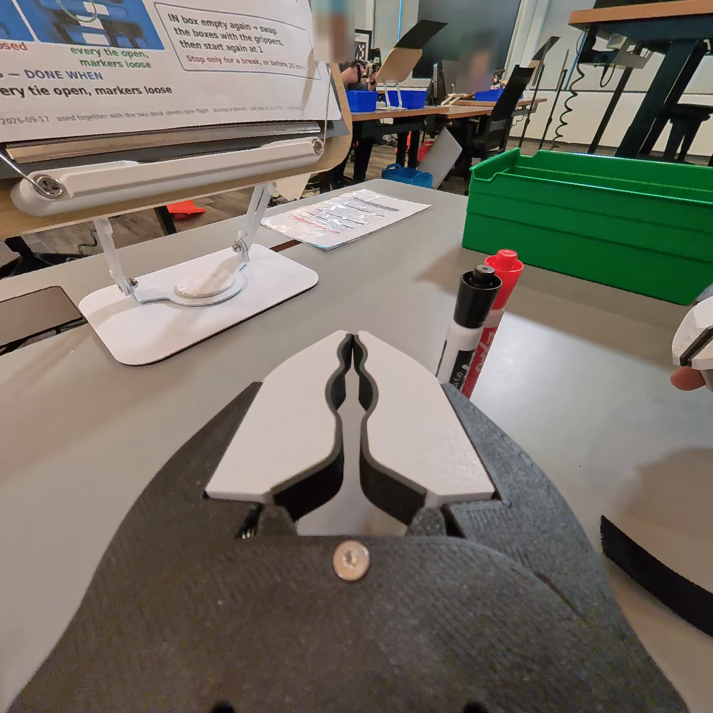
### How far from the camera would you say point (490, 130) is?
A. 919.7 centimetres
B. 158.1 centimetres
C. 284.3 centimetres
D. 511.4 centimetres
C

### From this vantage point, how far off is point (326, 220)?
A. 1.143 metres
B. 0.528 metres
B

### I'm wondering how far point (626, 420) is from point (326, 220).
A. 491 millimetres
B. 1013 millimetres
A

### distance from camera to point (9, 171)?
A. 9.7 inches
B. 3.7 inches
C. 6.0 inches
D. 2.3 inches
C

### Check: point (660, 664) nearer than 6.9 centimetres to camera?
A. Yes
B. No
B

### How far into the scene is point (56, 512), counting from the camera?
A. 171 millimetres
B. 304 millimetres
A

